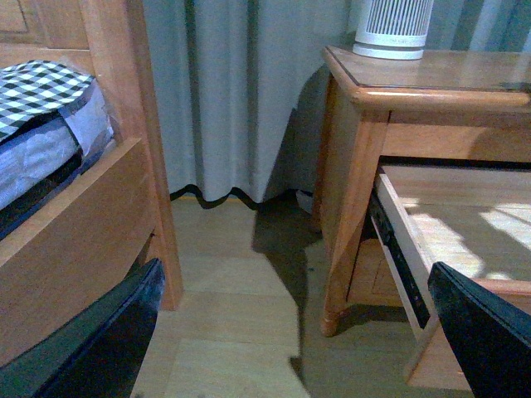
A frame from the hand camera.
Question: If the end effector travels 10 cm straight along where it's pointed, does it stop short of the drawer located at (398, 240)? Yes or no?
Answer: Yes

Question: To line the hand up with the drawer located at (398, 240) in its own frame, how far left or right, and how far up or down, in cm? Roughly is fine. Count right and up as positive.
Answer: (14, -15)

